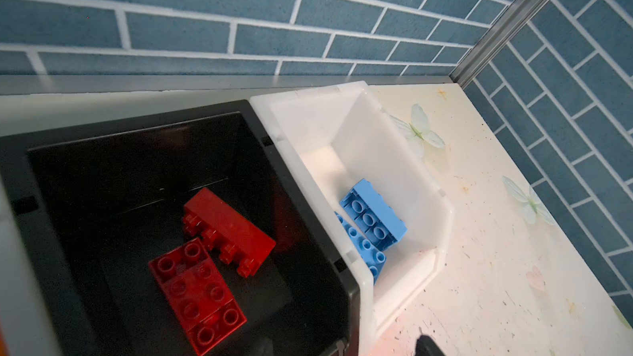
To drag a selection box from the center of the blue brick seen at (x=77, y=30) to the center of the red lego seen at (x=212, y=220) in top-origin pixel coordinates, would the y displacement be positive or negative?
positive
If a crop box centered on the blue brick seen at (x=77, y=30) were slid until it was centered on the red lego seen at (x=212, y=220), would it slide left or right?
right
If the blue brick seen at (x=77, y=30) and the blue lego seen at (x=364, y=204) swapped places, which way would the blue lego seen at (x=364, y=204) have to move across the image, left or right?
left
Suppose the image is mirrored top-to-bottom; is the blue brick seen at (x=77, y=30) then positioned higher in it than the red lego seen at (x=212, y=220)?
no
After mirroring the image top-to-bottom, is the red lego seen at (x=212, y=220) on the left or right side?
left
